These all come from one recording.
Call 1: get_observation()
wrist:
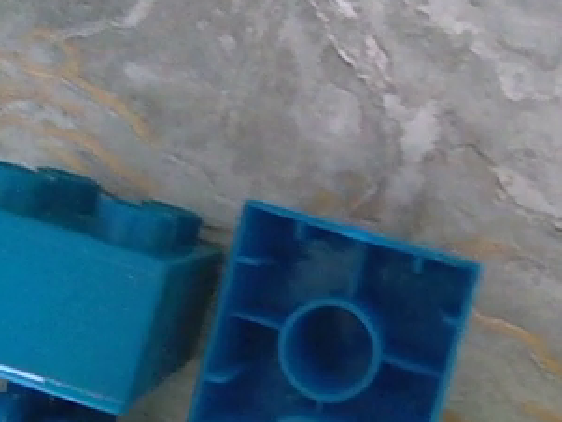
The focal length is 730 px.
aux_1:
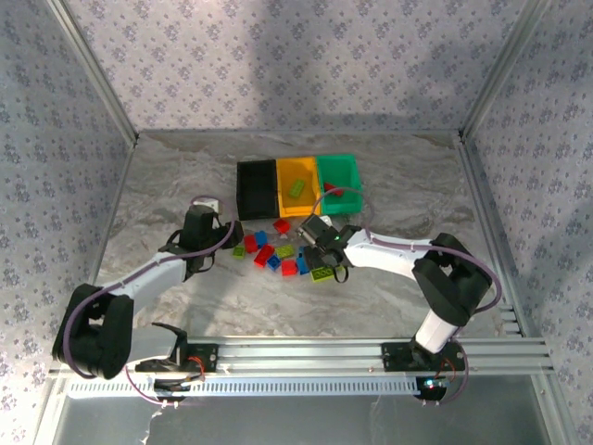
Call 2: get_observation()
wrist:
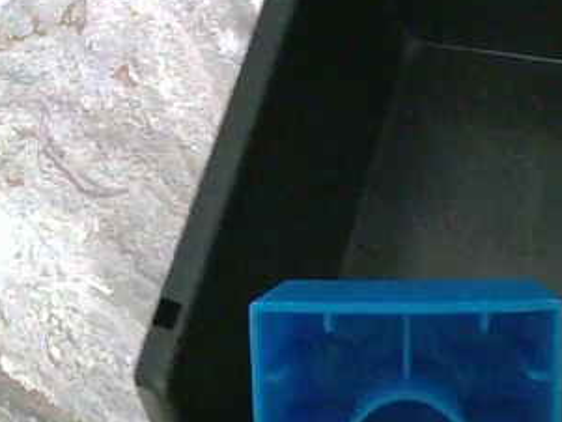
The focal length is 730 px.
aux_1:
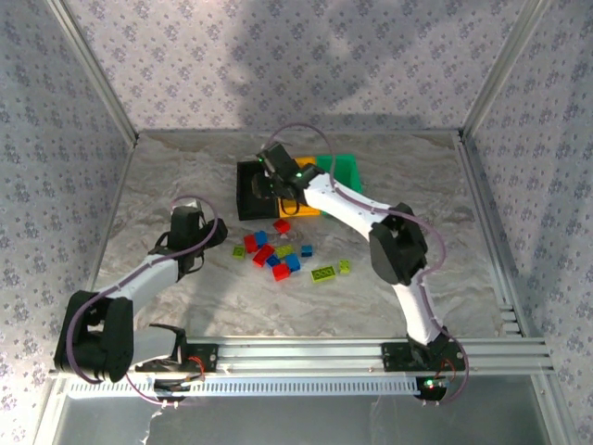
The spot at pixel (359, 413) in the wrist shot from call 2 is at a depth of 73 mm.
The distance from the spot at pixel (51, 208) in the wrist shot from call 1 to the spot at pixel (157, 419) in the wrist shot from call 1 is 39 mm.
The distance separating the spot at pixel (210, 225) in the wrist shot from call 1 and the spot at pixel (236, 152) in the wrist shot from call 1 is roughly 12 mm.
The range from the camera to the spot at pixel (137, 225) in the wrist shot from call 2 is 288 mm.
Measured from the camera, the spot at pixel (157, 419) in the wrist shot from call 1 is 121 mm away.
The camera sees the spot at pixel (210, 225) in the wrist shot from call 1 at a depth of 120 mm.
